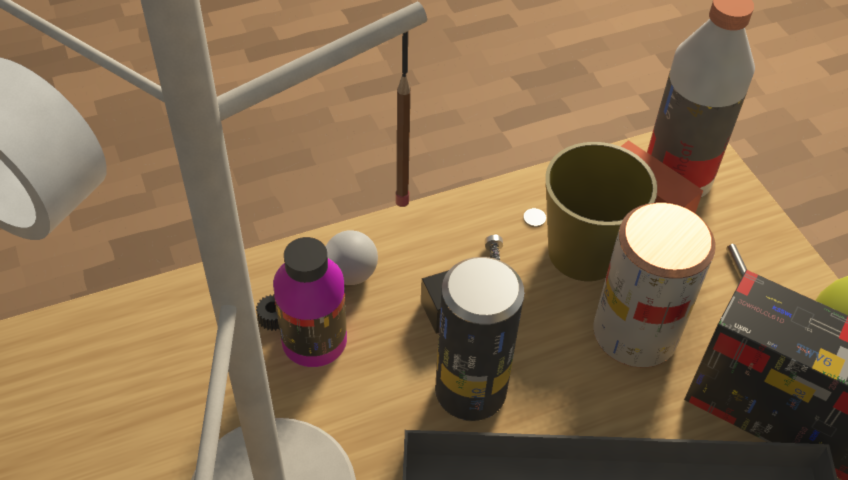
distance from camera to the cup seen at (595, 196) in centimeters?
The cup seen at (595, 196) is at a depth of 84cm.
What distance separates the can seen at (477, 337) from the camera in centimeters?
The can seen at (477, 337) appears at a camera distance of 65cm.
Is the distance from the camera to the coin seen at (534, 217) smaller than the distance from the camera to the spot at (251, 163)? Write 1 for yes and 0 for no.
1
